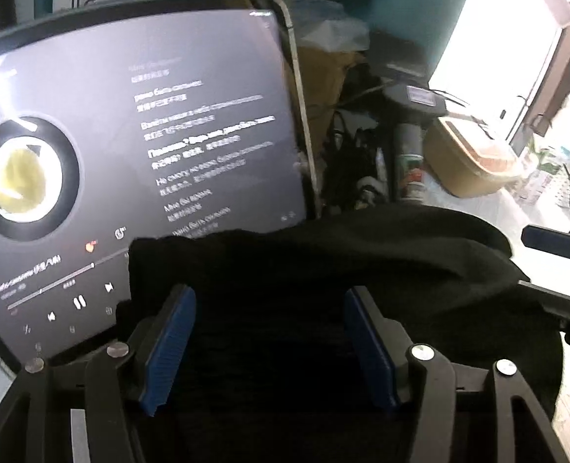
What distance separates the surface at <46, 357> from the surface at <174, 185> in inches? Around 5.2 inches, point to point.
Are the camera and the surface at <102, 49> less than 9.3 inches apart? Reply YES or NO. YES.
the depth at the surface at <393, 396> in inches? The surface at <393, 396> sits about 2.6 inches away.
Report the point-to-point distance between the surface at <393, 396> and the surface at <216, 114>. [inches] It's about 6.1 inches.
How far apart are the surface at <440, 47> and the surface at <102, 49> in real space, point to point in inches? Looks like 14.4 inches.
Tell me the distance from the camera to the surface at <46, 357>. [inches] The surface at <46, 357> sits about 4.8 inches away.
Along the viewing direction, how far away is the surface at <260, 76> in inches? Approximately 6.5 inches.
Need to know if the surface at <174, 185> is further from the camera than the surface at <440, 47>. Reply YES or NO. NO.
